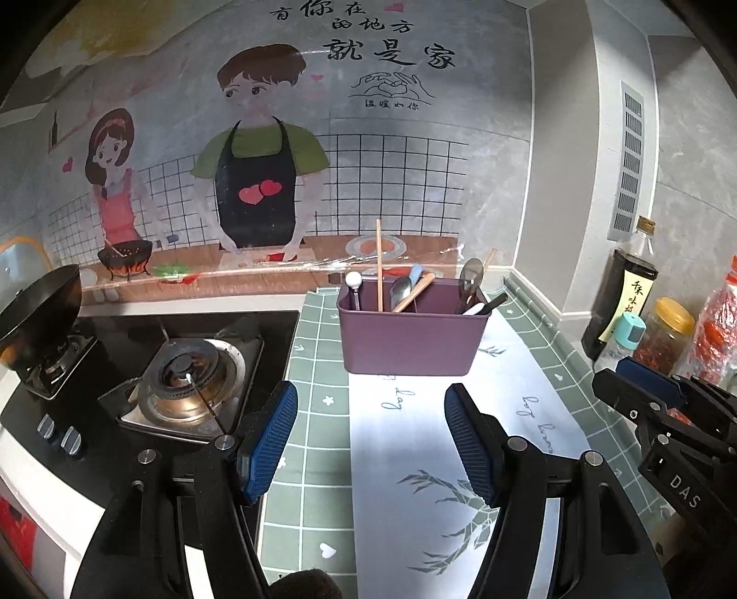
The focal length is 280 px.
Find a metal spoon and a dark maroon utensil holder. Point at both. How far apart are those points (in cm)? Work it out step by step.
Metal spoon: pixel (400, 290), depth ≈ 38.1 cm
Dark maroon utensil holder: pixel (428, 340), depth ≈ 34.6 cm
Offset across the image ≈ 7.2 cm
Depth offset = 38.1 - 34.6 = 3.5 cm
Distance = √(offset across the image² + depth offset²) = √(7.2² + 3.5²) = 8.0 cm
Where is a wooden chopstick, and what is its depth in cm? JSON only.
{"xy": [428, 277], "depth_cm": 37.0}
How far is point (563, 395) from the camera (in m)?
0.33
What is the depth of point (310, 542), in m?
0.19
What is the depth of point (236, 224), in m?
0.50
